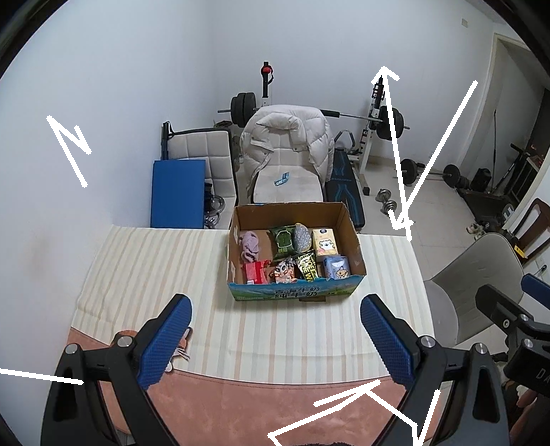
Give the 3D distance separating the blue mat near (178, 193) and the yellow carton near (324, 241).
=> 79 cm
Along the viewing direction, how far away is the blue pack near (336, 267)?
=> 57 cm
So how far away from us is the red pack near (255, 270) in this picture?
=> 56 cm
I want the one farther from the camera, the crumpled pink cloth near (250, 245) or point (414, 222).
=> Point (414, 222)
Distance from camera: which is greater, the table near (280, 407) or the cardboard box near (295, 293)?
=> The cardboard box
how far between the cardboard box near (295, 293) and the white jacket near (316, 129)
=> 108 cm
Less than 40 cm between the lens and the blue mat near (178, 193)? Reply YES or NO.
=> NO
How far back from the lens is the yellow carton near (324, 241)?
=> 60 cm
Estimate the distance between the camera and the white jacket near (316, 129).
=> 126 cm
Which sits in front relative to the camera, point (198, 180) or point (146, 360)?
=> Point (146, 360)
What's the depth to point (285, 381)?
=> 40 cm
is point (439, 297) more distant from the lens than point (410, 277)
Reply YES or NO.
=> YES
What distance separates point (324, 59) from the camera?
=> 148 cm
